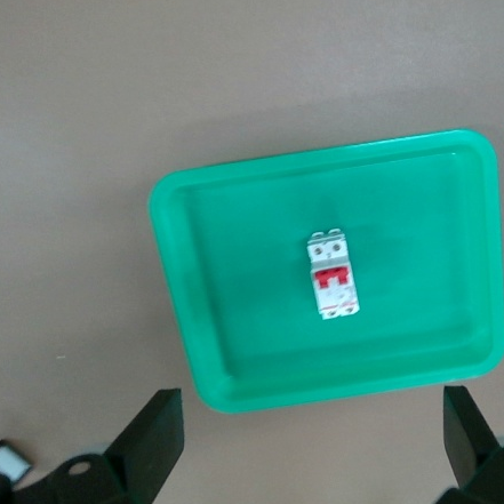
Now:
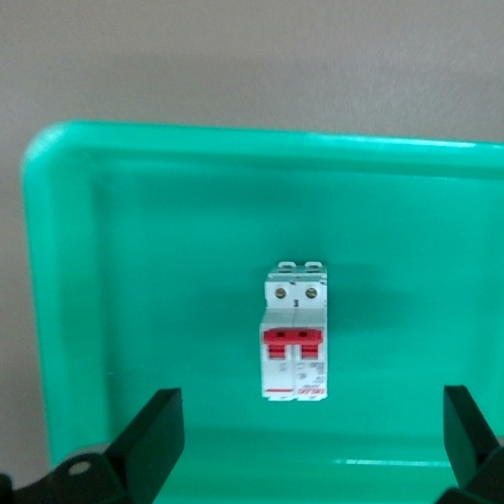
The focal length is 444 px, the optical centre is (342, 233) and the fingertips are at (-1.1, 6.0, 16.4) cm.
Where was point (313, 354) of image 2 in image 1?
[345, 281]
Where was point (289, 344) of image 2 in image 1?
[330, 278]
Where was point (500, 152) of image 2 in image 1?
[435, 137]
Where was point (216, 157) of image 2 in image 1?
[259, 176]
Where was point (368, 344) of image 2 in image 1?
[380, 275]
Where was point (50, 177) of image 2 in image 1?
[164, 209]
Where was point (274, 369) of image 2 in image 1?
[324, 295]
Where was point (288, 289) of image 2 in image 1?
[322, 247]
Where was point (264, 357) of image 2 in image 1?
[316, 289]
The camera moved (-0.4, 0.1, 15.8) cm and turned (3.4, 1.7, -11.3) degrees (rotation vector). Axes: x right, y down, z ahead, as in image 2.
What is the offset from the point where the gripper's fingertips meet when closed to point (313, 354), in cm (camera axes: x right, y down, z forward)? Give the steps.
Same point in image 1: (345, 281)
Lens distortion: small
Without the rotation = (345, 281) rotated by (-3.4, -1.7, 11.3) degrees = (320, 306)
Disparity in y = 306 - 354 = -48 px
Pixels from centre = 306 - 233 = 73 px
Depth = (focal length * move down - pixels from centre * move ahead) / disparity = (444 * 0.1 - 73 * 15.8) / (-48) = (44.4 - 1153.4) / (-48) = -1109 / (-48) = 23.1 cm
Right of the camera = (x - centre x) * depth / focal length = (313 - 342) * 23.1 / 444 = -1.5 cm
Down from the camera = (y - centre y) * depth / focal length = (354 - 233) * 23.1 / 444 = 6.3 cm
Offset = (right, down, depth) - fingertips = (-1.5, 6.3, 23.1) - (-1.1, 6.0, 16.4) = (-0.4, 0.3, 6.7) cm
If I closed now, would that point be between the fingertips? no
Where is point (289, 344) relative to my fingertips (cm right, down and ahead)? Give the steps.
Same point in image 1: (330, 278)
Lens distortion: small
Without the rotation = (330, 278) rotated by (-3.4, -1.7, 11.3) degrees = (305, 300)
Disparity in y = 300 - 344 = -44 px
Pixels from centre = 300 - 233 = 67 px
Depth = (focal length * move down - pixels from centre * move ahead) / disparity = (444 * 0.1 - 67 * 15.8) / (-44) = (44.4 - 1058.6) / (-44) = -1014.2 / (-44) = 23.1 cm
Right of the camera = (x - centre x) * depth / focal length = (289 - 342) * 23.1 / 444 = -2.8 cm
Down from the camera = (y - centre y) * depth / focal length = (344 - 233) * 23.1 / 444 = 5.8 cm
Offset = (right, down, depth) - fingertips = (-2.8, 5.8, 23.1) - (-1.1, 6.0, 16.4) = (-1.7, -0.2, 6.7) cm
If I closed now, would that point be between the fingertips? no
